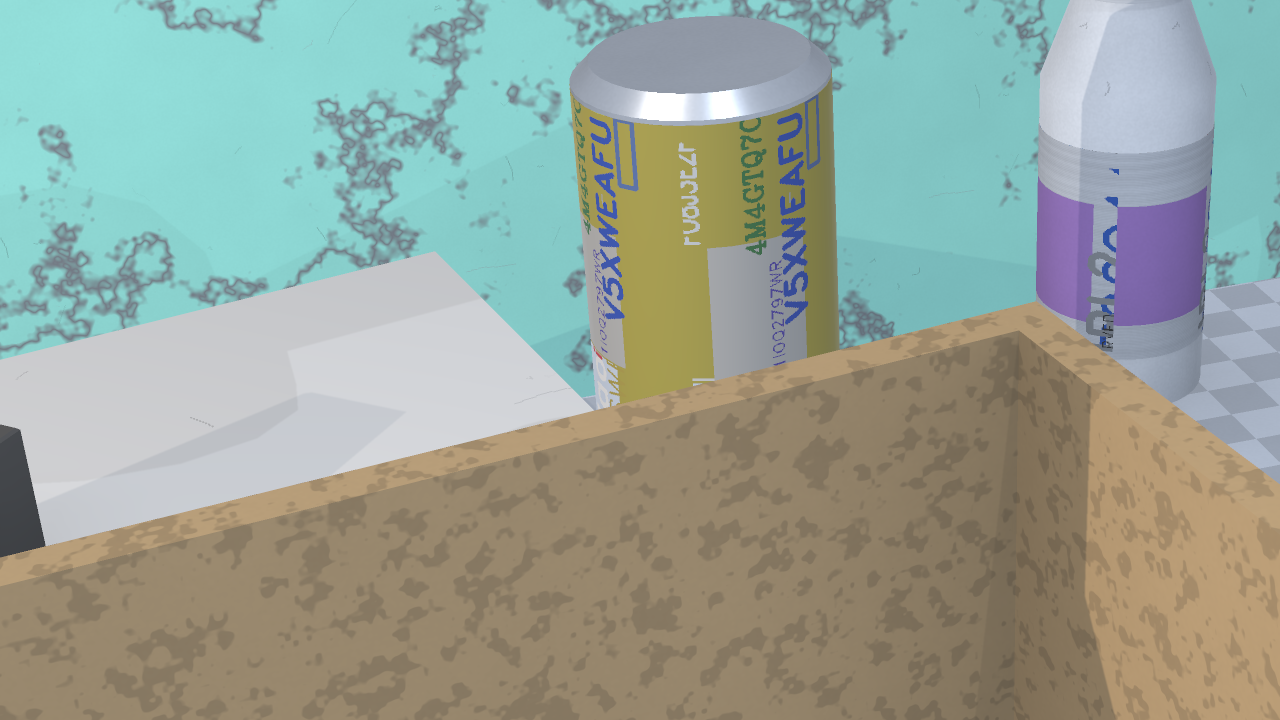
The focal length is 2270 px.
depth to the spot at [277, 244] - 79 cm
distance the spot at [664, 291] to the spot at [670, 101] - 4 cm
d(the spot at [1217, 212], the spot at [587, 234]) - 47 cm
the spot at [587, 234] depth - 47 cm
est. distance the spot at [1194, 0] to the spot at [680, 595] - 62 cm
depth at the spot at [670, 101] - 44 cm
